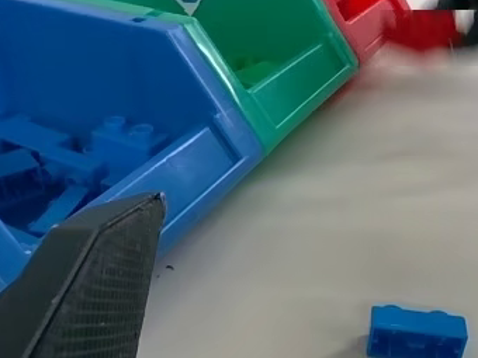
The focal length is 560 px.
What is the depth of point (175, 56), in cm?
22.1
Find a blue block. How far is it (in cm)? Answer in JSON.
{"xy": [432, 339], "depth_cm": 18.6}
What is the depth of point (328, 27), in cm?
32.2
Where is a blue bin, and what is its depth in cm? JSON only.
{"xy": [20, 108], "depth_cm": 29.0}
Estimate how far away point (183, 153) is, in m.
0.206
